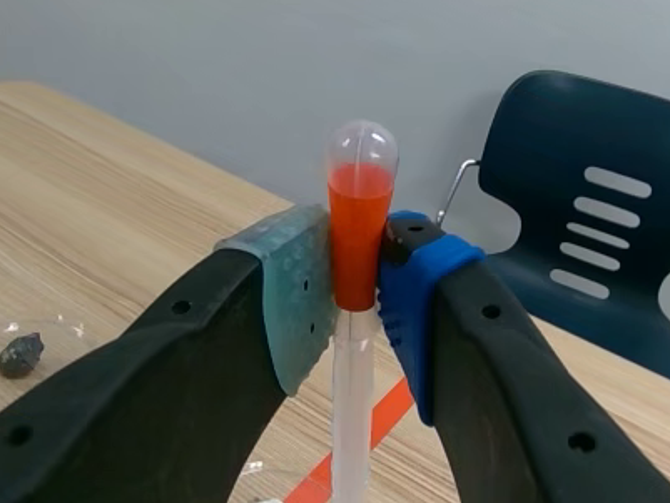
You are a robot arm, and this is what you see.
1. From where this photo was taken, how far away is the surface at (x=458, y=386)?
A) 3 cm
B) 6 cm
C) 9 cm
D) 4 cm
C
2. If I'm looking through this camera, how far away is the surface at (x=453, y=264)?
A) 4 cm
B) 6 cm
C) 10 cm
D) 15 cm
C
3. How far away from the viewer does the surface at (x=547, y=50) sit?
A) 107 cm
B) 25 cm
C) 52 cm
A
4. Length of the straight line joining the surface at (x=395, y=224) and the surface at (x=453, y=264)? No need to be exact.
2 cm
5. How far away from the viewer does the surface at (x=395, y=224) sit?
A) 22 cm
B) 6 cm
C) 11 cm
C
6. Which lies at a shorter distance from the camera: the surface at (x=331, y=293) or the surface at (x=485, y=60)?
A) the surface at (x=485, y=60)
B) the surface at (x=331, y=293)
B
7. The surface at (x=229, y=395): less than 22 cm from camera?
A) Yes
B) No
A
8. how far is it the surface at (x=229, y=395) to the surface at (x=547, y=50)
A) 57 cm
B) 111 cm
B
